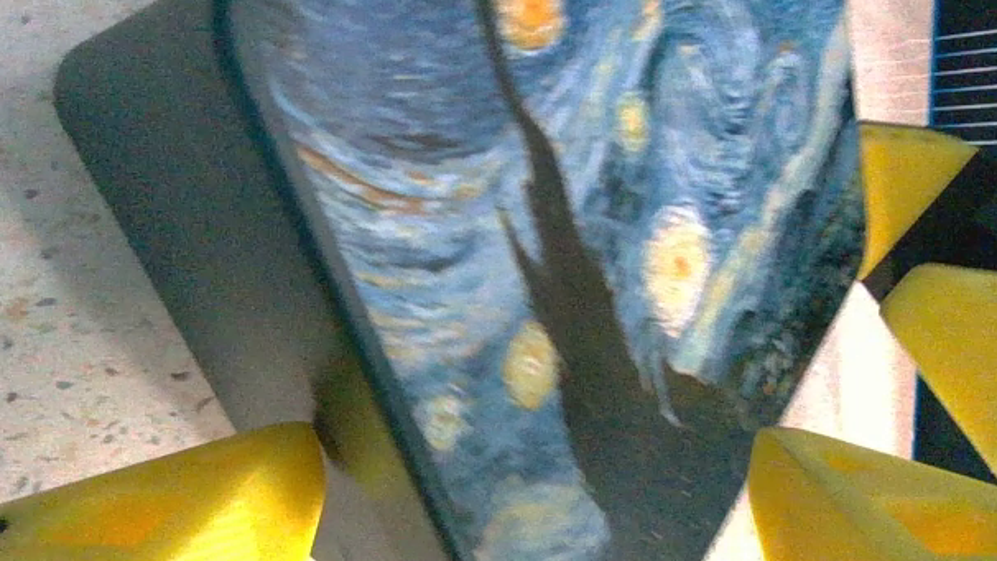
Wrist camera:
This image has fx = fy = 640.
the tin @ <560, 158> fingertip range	0.04 m
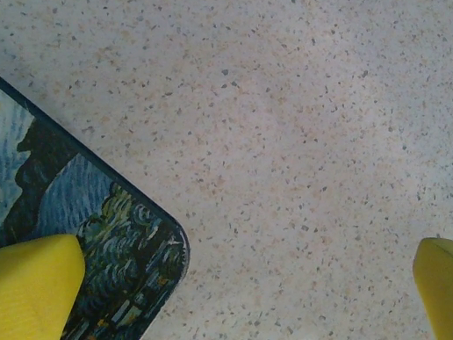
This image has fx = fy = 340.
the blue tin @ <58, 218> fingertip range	0.05 m
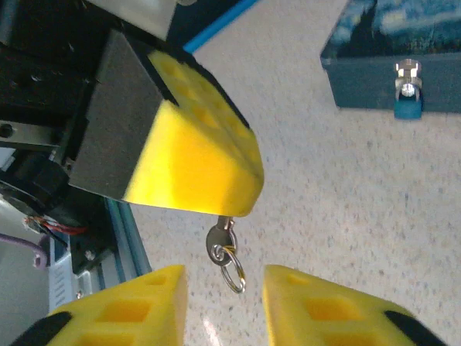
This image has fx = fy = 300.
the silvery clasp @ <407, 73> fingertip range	0.28 m
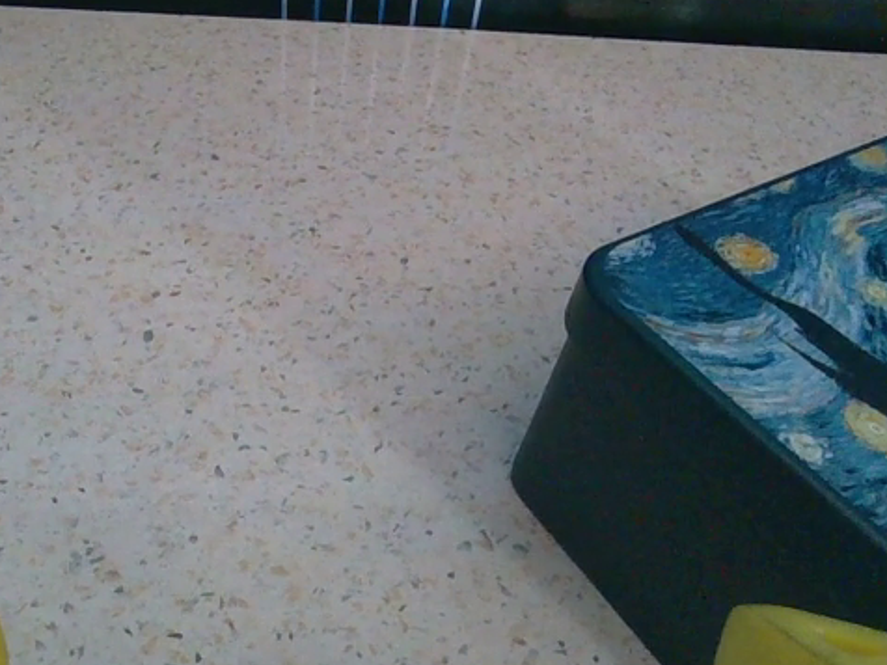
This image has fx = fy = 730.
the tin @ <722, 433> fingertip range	0.08 m
